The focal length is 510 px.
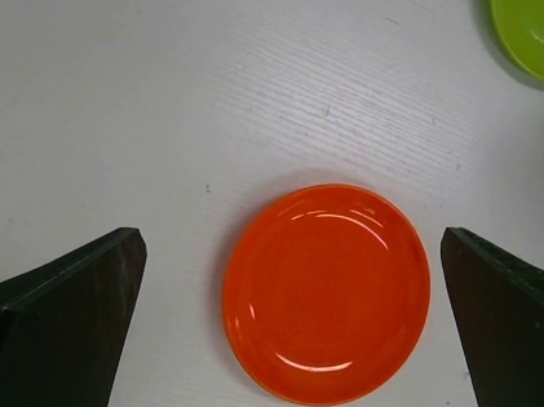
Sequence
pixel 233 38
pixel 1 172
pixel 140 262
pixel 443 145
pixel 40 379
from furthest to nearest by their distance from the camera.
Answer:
pixel 443 145 → pixel 233 38 → pixel 1 172 → pixel 140 262 → pixel 40 379

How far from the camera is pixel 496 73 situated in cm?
38.4

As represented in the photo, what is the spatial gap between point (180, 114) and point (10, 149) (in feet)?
0.326

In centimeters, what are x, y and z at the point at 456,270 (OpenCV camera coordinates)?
(5.2, 1.9, 14.0)

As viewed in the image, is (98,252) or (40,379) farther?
(98,252)

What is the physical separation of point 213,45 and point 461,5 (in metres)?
0.197

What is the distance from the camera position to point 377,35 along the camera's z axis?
35.8cm

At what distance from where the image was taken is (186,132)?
32.7 cm

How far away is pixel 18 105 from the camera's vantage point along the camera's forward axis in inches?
11.94

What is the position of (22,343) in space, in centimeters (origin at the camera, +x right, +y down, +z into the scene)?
(-4.4, 2.4, 9.3)

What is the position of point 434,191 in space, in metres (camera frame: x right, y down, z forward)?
(0.123, -0.009, 0.373)

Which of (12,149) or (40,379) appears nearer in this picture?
(40,379)

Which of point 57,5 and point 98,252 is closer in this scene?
point 98,252

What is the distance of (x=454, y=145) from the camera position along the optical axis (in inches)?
14.80

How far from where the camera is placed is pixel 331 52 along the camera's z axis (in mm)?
349

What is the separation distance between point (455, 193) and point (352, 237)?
0.094 m

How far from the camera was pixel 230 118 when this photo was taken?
334 mm

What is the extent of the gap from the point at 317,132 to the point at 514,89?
0.174m

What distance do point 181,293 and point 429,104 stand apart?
0.733ft

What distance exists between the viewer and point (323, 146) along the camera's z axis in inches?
13.80

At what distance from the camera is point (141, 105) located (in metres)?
0.320

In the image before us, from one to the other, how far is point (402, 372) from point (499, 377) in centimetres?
28.2

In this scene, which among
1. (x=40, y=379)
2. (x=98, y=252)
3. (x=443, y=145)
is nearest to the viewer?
(x=40, y=379)
